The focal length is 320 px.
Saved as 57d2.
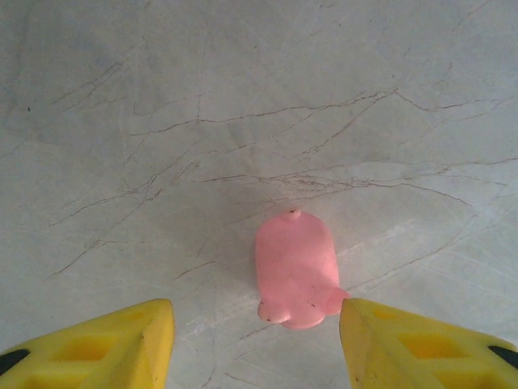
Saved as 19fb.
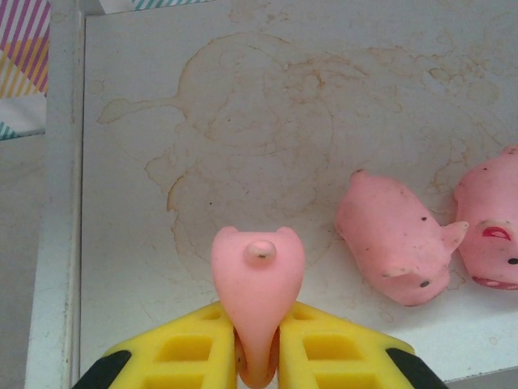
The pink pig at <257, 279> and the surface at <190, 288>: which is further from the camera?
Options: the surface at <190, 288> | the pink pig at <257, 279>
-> the surface at <190, 288>
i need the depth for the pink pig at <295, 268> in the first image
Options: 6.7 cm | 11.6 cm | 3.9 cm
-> 11.6 cm
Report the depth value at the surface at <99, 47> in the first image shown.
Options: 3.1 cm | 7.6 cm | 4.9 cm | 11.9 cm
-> 11.9 cm
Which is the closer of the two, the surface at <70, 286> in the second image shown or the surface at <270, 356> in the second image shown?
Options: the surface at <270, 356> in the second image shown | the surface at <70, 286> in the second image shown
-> the surface at <270, 356> in the second image shown
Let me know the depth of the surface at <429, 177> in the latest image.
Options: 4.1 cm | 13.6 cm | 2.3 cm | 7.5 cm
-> 13.6 cm
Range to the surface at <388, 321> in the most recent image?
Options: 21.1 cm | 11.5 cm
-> 11.5 cm
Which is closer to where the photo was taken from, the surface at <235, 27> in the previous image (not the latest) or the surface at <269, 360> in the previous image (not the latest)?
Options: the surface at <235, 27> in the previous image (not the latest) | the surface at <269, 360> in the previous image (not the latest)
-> the surface at <235, 27> in the previous image (not the latest)
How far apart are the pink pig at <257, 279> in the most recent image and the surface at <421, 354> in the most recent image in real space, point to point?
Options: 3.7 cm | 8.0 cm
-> 8.0 cm
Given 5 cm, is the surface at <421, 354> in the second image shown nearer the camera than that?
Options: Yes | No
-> No
